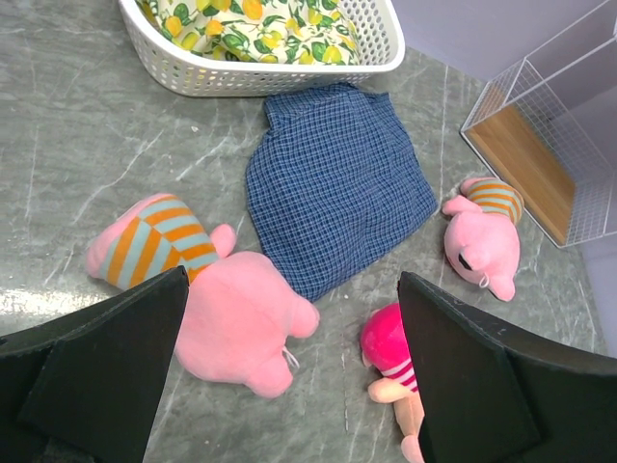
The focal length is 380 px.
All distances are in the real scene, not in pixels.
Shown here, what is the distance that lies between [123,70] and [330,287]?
318 mm

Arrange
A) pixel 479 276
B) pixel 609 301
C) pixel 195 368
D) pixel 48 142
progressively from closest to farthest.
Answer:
1. pixel 195 368
2. pixel 48 142
3. pixel 479 276
4. pixel 609 301

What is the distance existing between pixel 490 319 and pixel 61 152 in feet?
1.240

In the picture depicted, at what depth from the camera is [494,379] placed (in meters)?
0.072

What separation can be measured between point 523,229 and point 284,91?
497 millimetres

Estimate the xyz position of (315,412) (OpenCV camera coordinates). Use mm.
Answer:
(9, 185, 389)

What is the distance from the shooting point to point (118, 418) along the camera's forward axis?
0.097 metres

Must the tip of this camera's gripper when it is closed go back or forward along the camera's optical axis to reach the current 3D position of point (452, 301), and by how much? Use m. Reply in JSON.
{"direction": "back", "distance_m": 0.040}

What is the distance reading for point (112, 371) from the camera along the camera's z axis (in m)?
0.094

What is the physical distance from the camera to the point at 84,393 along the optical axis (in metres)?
0.082

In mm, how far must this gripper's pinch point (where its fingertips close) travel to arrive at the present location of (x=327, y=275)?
257

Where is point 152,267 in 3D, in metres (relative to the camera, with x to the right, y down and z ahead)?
(-0.117, 0.026, 0.285)

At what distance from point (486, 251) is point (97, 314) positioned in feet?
1.548

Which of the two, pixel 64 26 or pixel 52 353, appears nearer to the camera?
pixel 52 353

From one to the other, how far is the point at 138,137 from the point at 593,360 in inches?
15.85

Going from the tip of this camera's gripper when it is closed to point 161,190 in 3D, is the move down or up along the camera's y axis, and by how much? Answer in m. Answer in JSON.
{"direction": "up", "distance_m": 0.061}

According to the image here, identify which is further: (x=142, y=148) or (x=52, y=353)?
(x=142, y=148)

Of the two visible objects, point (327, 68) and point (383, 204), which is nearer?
point (327, 68)

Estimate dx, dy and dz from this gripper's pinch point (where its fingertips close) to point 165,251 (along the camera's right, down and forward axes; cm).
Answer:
(-10.1, -0.5, 13.5)

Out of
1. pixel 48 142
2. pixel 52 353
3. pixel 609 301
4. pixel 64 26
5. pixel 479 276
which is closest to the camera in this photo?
pixel 52 353

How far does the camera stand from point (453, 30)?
64.9 centimetres

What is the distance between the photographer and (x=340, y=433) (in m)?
0.396

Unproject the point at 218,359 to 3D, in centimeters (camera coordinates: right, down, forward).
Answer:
(-6.9, 9.7, 29.0)

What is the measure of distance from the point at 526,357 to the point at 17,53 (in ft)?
1.498

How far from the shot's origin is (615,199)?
76.2 centimetres

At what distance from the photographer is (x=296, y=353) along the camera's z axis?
39.7cm

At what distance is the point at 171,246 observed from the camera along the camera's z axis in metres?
0.287
